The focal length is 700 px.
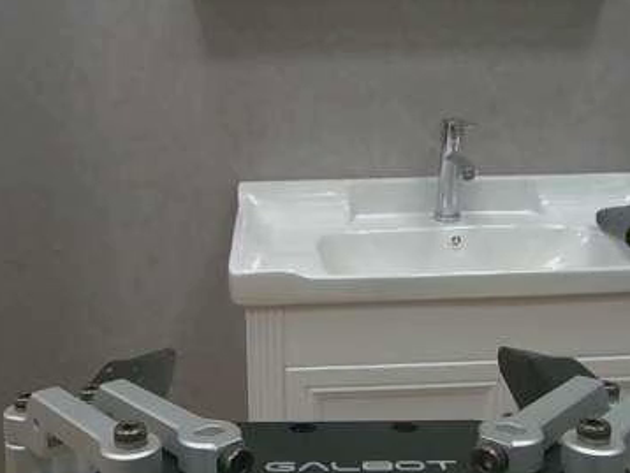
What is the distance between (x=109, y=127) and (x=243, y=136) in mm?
252

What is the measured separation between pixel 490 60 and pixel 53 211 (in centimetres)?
88.6

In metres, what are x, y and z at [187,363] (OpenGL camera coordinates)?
(-0.262, -0.259, -1.431)

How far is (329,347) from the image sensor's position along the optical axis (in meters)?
0.94

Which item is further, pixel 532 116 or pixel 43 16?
pixel 532 116

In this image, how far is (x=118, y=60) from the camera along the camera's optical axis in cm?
126.1

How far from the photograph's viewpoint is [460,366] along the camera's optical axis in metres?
0.97

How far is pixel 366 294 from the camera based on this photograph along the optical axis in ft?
3.01

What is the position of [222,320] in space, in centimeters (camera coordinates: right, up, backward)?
(-18.7, -17.0, -141.0)

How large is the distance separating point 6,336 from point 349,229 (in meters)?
0.72

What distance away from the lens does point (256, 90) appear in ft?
4.24

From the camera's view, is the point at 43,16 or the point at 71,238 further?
the point at 71,238

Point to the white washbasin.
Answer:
(266, 266)

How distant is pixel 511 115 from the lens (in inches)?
52.92

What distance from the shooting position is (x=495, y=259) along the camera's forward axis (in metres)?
1.27

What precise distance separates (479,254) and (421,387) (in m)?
0.38

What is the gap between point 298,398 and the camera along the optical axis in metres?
0.96
